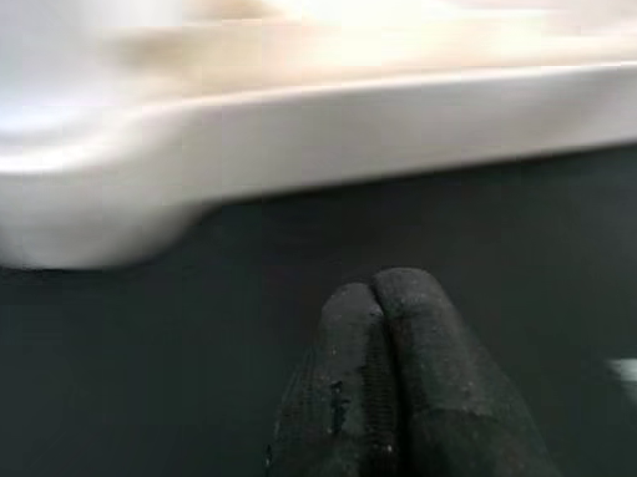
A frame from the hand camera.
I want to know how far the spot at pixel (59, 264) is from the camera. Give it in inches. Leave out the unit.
6.3

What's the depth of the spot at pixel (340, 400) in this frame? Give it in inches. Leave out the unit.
2.4

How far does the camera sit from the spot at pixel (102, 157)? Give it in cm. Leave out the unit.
14.3

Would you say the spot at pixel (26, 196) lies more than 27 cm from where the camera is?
no

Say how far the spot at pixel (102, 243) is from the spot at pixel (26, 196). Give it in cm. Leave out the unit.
2.7

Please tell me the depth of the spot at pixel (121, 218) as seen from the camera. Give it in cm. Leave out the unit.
15.9

